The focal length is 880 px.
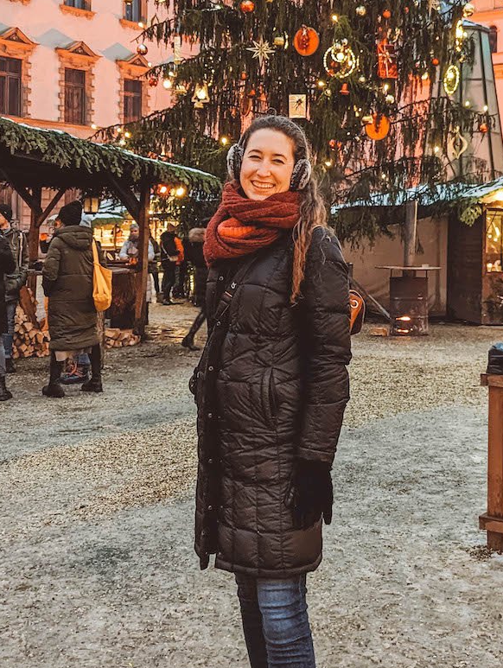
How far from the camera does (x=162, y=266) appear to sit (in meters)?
22.3

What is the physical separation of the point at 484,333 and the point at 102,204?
48.3 feet

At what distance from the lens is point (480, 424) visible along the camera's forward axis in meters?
8.51

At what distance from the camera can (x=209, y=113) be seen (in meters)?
15.0

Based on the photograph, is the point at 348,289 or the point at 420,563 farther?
the point at 420,563

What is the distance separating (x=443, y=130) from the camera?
15.2 meters

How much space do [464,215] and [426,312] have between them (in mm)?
2386

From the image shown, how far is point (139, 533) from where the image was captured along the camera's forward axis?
18.0ft

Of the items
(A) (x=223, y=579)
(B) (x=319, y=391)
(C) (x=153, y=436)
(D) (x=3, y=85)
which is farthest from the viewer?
(D) (x=3, y=85)

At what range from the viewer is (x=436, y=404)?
950 centimetres

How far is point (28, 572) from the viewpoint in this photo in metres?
4.92

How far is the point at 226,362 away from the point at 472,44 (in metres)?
16.9

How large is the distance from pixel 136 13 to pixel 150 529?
31.9 metres

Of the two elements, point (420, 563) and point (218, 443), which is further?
point (420, 563)

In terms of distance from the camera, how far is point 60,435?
811 centimetres

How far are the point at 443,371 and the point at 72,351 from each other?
16.5 ft

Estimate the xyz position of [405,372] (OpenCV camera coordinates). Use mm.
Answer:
(2063, 492, 11802)

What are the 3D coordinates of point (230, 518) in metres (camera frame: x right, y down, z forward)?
(-0.06, 0.54, 2.73)

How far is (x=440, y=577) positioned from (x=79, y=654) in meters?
1.86

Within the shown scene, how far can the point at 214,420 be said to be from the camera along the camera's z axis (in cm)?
275

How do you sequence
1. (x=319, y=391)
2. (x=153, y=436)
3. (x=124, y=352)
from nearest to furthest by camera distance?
(x=319, y=391) < (x=153, y=436) < (x=124, y=352)

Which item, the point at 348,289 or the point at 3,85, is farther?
the point at 3,85

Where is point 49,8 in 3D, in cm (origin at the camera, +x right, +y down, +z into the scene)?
(-732, -1178, 3117)
